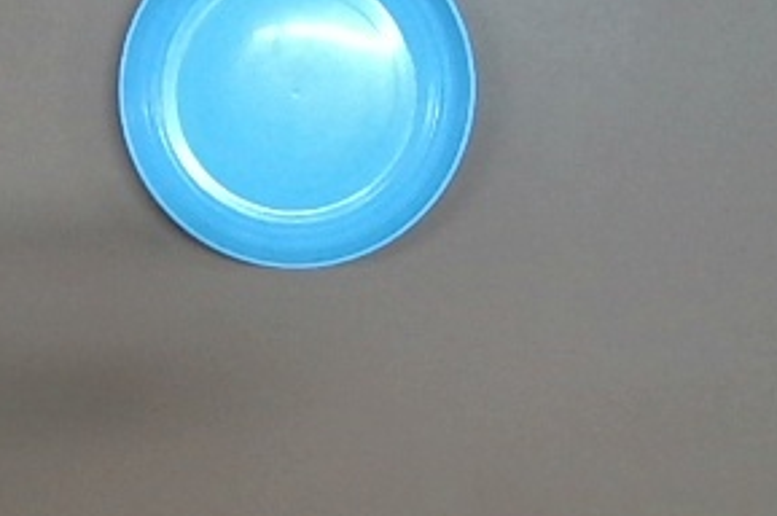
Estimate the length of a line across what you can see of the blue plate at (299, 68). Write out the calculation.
Physical size ≈ 19.6 cm
Edge pixels: (119, 90), (474, 90)
Size in the image = 474 - 119 = 355 px
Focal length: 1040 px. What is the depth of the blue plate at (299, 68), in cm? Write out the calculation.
Distance from the camera = focal length · physical size / size in the image = 1040 · 19.6 / 355 = 57.4 cm
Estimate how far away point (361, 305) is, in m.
0.62
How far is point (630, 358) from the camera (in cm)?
62.1
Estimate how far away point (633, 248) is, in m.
0.61
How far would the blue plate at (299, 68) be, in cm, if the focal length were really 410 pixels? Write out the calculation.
Distance from the camera = focal length · physical size / size in the image = 410 · 19.6 / 355 = 22.6 cm
